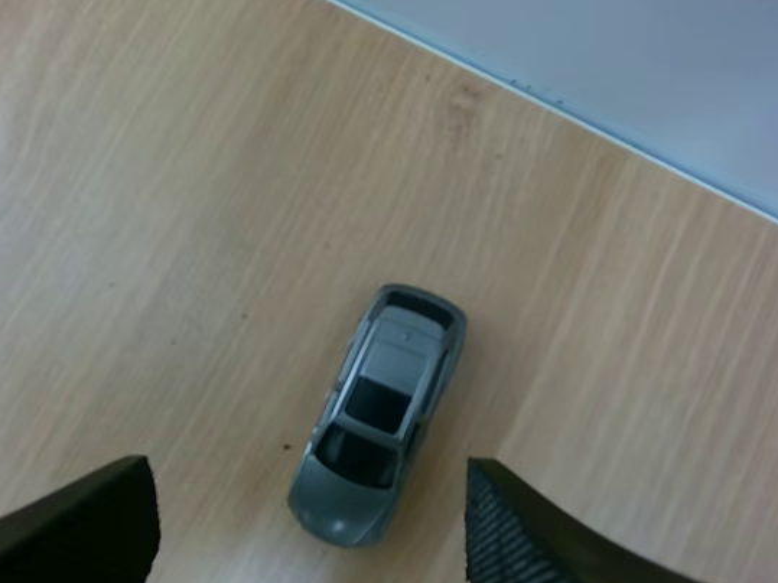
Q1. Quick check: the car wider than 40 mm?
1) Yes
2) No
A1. 2

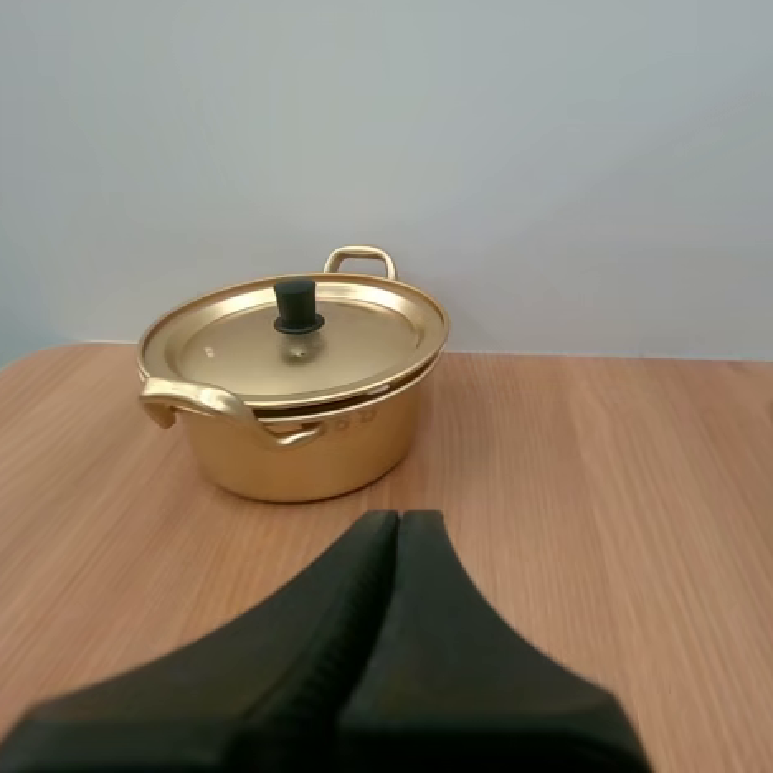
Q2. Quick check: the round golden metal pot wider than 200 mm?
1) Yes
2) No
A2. 2

